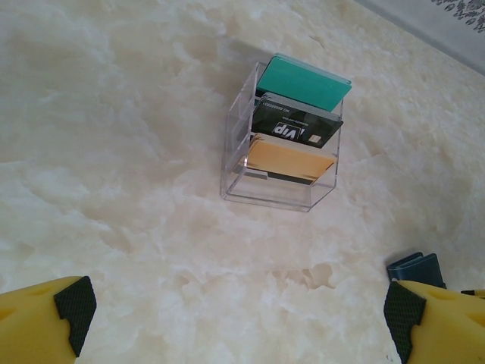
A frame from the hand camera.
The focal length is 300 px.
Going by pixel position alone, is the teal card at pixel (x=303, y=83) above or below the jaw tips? In the image, the teal card at pixel (x=303, y=83) is above the jaw tips.
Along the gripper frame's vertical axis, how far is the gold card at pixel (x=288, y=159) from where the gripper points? For the arm to point straight at the gold card at pixel (x=288, y=159), its up/down shift in the gripper's own frame is 3.1 cm down.
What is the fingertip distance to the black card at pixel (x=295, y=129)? approx 22.2 cm
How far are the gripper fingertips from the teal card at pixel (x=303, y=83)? Around 23.8 cm to the teal card at pixel (x=303, y=83).
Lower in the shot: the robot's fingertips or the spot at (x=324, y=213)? In the shot, the robot's fingertips appear lower than the spot at (x=324, y=213).
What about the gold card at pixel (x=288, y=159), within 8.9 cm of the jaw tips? nope
